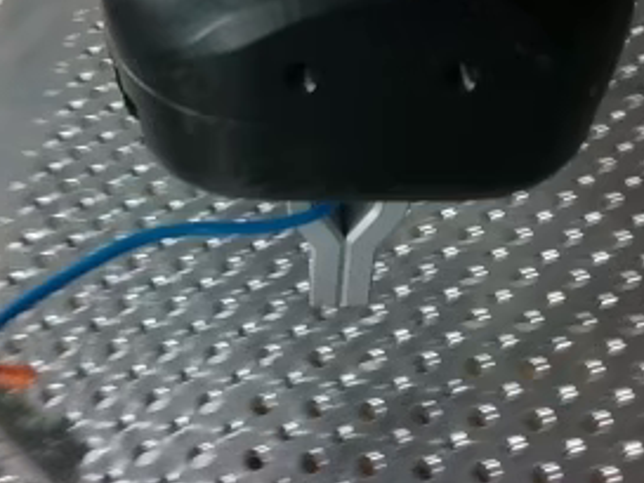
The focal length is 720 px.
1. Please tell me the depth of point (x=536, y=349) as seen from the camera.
Its depth is about 27.8 cm.
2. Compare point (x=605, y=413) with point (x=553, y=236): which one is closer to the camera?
Point (x=605, y=413) is closest.
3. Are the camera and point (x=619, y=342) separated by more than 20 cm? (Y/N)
Y.
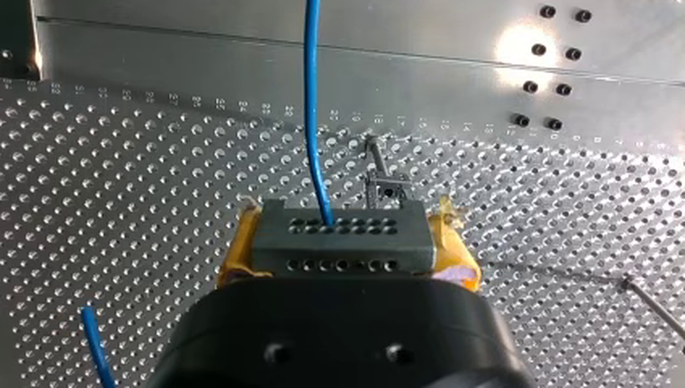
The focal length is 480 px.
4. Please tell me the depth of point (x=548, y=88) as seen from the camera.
Its depth is about 42.3 cm.
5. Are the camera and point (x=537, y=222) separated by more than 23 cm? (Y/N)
Y.
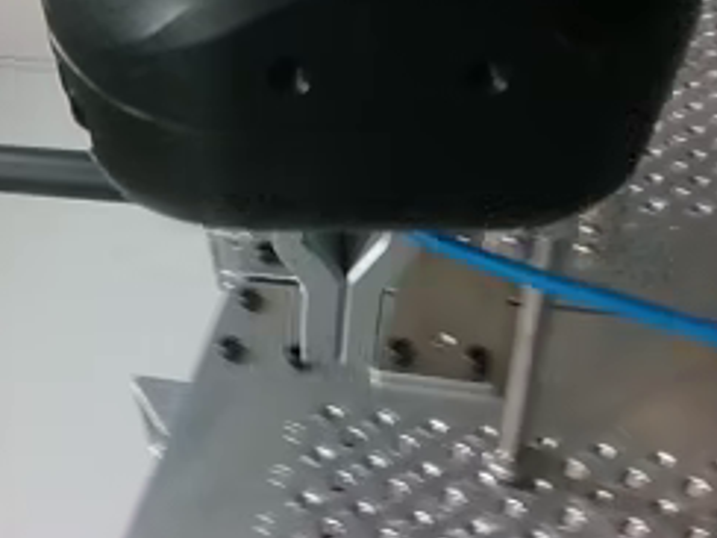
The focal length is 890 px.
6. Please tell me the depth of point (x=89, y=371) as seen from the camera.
Its depth is about 129.1 cm.
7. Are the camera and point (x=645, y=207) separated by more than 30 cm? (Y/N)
Y.
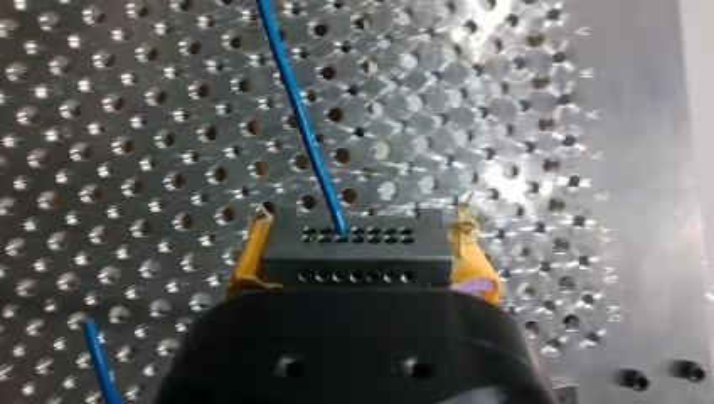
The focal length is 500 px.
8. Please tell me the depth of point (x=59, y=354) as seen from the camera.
Its depth is about 24.8 cm.
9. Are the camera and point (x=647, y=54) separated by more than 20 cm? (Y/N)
Y.
